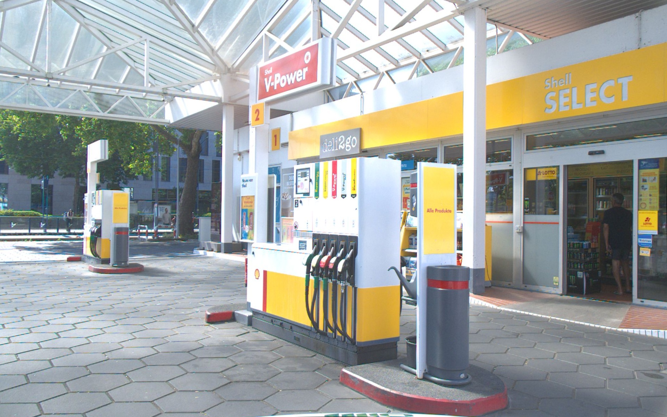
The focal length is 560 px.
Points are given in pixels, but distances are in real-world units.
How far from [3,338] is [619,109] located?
8869 millimetres

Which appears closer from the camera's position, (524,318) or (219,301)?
(524,318)

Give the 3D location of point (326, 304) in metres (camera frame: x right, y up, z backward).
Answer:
(-0.13, -0.95, -5.62)

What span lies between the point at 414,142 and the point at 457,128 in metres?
1.27

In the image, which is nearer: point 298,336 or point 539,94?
point 298,336

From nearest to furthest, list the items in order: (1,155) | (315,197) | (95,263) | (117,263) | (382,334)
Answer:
(382,334) → (315,197) → (117,263) → (95,263) → (1,155)

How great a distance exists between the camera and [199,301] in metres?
9.45

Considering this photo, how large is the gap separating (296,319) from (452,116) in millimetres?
6413

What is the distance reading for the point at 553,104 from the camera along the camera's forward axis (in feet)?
30.8

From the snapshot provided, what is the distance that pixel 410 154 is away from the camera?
1489 centimetres

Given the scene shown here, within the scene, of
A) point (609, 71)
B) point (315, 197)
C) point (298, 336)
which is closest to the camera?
point (315, 197)

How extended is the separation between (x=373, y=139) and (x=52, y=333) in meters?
8.39

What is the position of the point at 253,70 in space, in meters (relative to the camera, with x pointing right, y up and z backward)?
(-1.16, 1.74, -7.59)

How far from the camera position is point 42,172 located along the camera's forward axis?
63362mm

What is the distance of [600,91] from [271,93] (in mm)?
5170

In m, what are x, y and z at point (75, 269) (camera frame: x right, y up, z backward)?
(-6.96, -1.62, -14.79)

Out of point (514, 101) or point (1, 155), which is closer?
point (514, 101)

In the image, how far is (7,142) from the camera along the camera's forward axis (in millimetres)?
57168

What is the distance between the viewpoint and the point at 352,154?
550 inches

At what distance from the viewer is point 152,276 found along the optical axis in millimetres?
12924

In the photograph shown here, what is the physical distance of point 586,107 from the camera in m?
8.87

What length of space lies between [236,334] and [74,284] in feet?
19.8

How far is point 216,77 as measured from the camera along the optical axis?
18851 millimetres
